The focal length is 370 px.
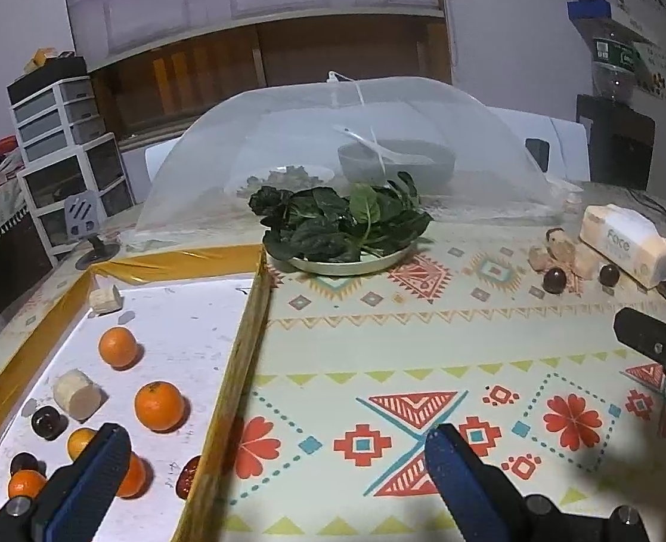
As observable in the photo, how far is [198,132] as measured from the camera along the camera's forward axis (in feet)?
1.744

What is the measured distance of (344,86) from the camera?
546mm

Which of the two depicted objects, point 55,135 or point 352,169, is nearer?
point 352,169

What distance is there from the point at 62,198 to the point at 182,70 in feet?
2.540

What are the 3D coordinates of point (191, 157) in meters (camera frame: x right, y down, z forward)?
(-0.215, -0.186, 0.531)

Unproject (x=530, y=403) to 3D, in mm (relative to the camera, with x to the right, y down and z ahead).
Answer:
(153, 92, 234)

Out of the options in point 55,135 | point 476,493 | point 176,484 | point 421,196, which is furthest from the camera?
point 55,135

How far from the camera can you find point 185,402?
0.248m

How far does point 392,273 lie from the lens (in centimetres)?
39.6

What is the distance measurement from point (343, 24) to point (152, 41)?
2.549 ft

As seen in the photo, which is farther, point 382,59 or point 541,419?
point 382,59

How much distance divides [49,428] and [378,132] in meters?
0.598

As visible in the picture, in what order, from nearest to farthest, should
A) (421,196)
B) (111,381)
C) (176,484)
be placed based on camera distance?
(176,484) < (111,381) < (421,196)

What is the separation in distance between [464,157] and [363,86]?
0.201 metres

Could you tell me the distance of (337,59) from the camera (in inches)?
54.38

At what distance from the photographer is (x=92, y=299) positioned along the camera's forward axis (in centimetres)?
34.4

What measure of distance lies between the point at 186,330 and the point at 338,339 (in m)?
0.145

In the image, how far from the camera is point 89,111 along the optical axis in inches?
47.43

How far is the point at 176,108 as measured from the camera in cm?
147.0

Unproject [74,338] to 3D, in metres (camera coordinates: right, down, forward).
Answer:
(-0.280, 0.066, 0.323)

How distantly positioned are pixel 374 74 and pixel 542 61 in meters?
0.788

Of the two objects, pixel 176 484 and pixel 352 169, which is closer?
pixel 176 484

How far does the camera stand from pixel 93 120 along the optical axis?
1.229 meters
